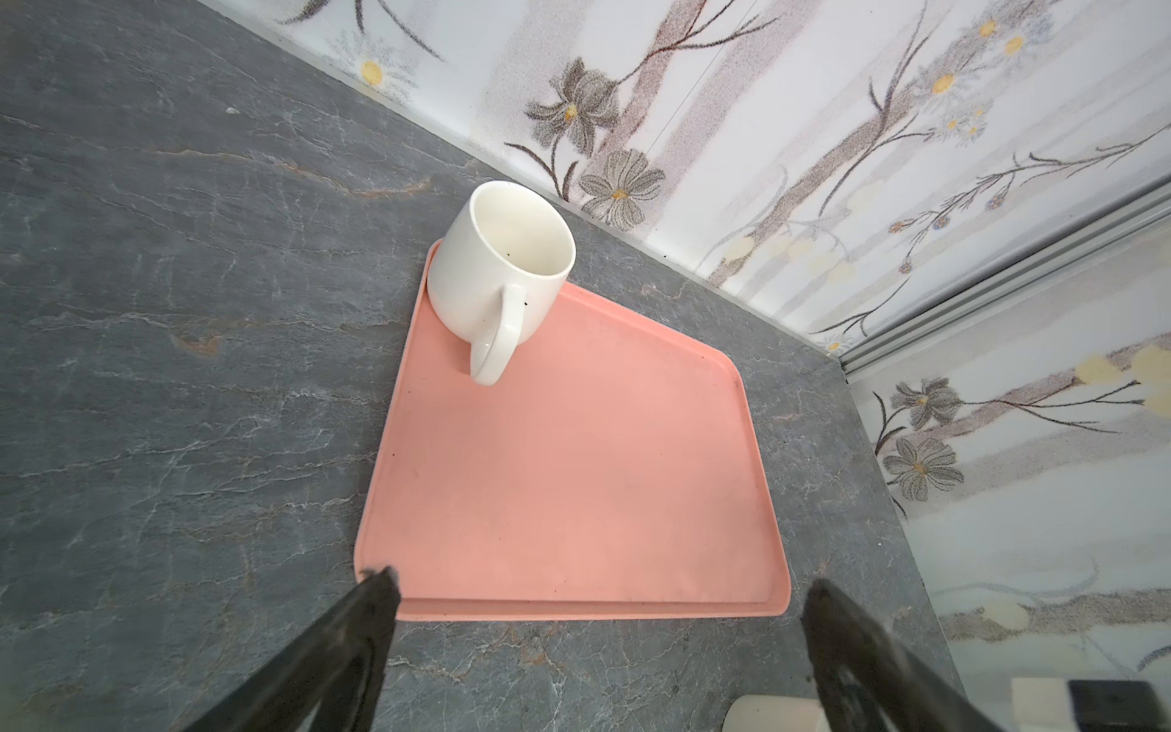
Direction in the image for moving the pink tray at 571,489 to the white handle? Answer up or down.
Up.
Considering only width, is the plain white ceramic mug narrow enough to pass between fingers opened to 5 cm?
No.
From what you can see on screen, is the plain white ceramic mug up or down from the pink tray at 571,489?
Up.
